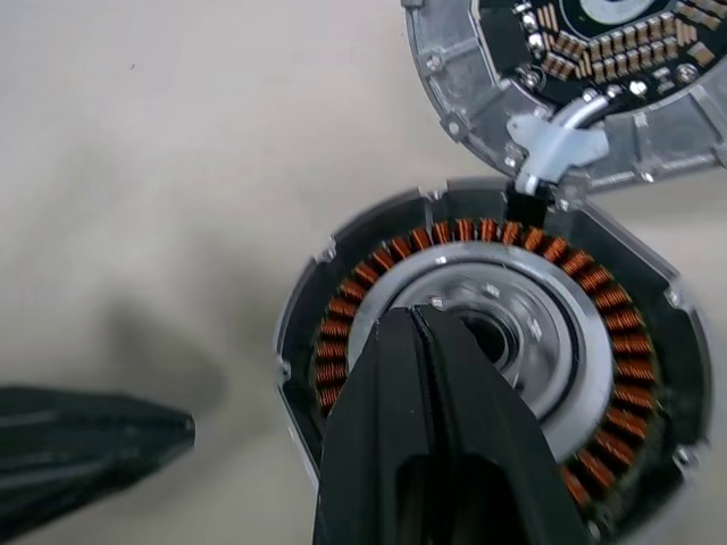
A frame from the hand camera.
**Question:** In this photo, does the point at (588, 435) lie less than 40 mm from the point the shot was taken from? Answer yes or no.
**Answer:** no

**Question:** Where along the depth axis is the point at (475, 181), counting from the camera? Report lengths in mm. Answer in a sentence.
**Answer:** The distance between the camera and the point at (475, 181) comes out to 123 mm.

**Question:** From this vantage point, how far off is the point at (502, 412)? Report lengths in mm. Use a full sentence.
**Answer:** In camera coordinates, the point at (502, 412) has a depth of 63 mm.

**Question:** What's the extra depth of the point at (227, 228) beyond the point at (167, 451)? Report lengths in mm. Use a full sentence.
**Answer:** Along the optical axis, the point at (227, 228) is offset behind the point at (167, 451) by 71 mm.

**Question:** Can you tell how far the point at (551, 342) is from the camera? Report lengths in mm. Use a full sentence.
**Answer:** The camera sees the point at (551, 342) at a depth of 100 mm.

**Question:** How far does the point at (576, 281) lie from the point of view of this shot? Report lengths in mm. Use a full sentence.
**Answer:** The distance from the camera to the point at (576, 281) is 110 mm.

